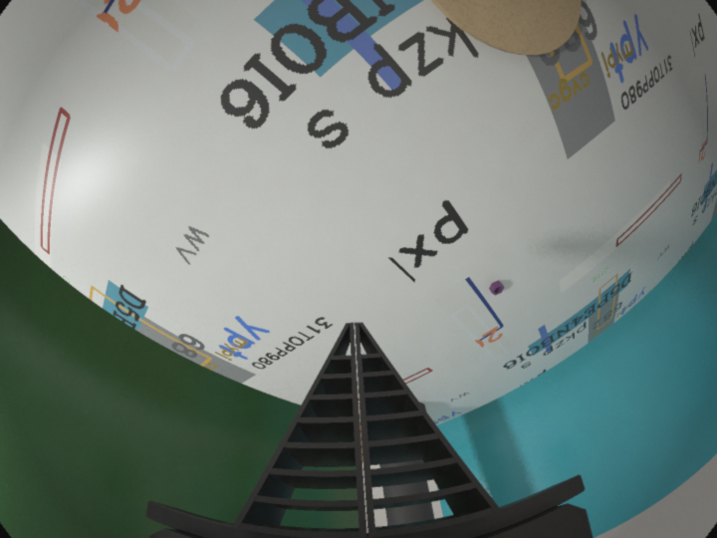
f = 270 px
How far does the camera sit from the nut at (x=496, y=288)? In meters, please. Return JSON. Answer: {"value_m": 0.179}
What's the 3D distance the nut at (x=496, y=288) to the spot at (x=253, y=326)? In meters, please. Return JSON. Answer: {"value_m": 0.178}
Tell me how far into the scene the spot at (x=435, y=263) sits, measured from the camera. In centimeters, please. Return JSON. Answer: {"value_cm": 16.4}
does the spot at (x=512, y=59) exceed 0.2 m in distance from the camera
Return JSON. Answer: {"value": false}
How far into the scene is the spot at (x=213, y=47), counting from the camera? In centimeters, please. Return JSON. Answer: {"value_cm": 7.6}
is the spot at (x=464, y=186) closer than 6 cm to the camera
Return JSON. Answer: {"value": false}
